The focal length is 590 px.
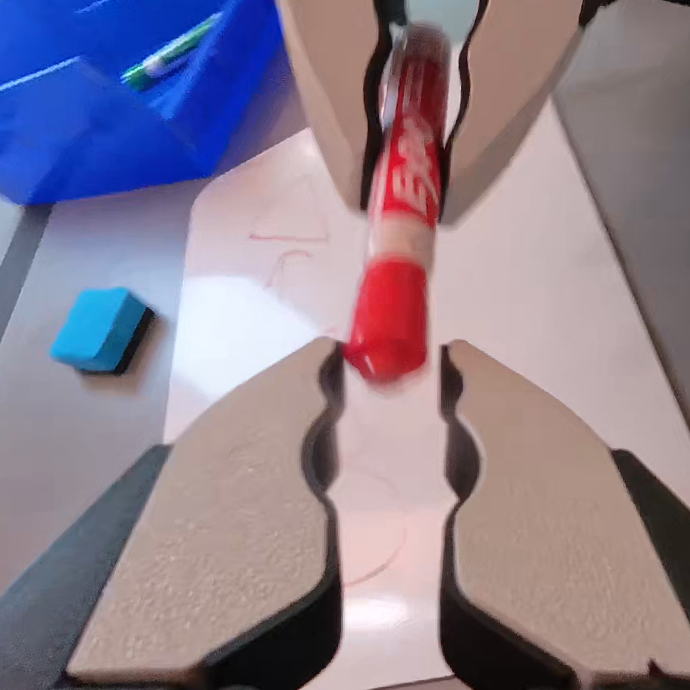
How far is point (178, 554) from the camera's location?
3.00 inches

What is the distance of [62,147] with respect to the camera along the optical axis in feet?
1.477

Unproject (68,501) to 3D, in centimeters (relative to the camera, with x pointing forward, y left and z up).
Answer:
(32.7, 14.6, -8.6)

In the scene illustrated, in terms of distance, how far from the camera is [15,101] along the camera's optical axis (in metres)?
0.409

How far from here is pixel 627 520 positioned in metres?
0.077

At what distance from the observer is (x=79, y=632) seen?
67 millimetres

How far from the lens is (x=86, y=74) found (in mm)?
358

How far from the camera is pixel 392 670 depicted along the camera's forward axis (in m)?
0.189

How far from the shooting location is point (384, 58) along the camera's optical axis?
0.151 meters

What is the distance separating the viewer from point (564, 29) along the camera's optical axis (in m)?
0.136
